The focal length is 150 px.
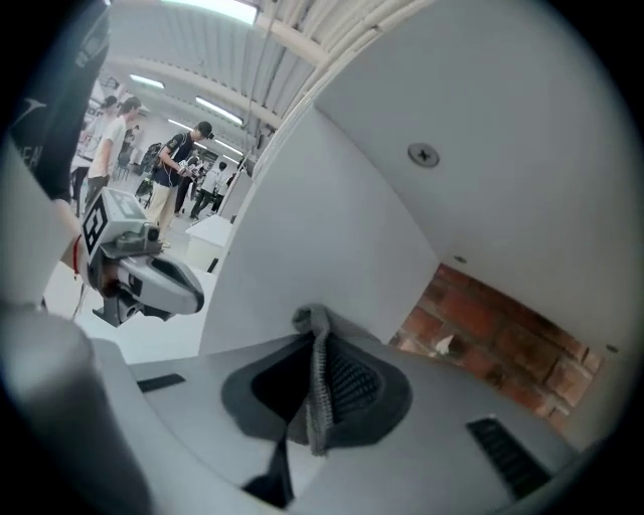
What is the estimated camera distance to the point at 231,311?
0.251 ft

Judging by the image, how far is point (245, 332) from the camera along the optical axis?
3.35 inches

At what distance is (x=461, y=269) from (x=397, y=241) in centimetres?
10.8

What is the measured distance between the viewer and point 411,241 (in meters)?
0.124

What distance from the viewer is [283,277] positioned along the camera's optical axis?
0.083m

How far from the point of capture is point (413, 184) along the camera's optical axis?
0.076 meters

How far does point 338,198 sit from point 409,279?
0.394ft

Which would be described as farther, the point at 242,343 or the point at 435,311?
the point at 435,311

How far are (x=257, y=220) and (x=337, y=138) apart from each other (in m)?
0.059

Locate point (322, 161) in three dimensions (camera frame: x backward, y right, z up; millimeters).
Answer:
(-69, -1, 49)

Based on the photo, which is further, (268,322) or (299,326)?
(299,326)

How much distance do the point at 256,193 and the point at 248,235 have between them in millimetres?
20

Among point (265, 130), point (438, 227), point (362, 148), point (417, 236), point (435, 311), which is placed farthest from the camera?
point (265, 130)

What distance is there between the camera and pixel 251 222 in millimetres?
66

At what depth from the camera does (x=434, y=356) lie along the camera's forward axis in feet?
0.642

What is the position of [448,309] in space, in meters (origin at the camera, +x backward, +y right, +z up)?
(-0.209, 0.214, -0.087)

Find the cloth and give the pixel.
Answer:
(320, 403)

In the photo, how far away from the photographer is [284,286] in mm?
86
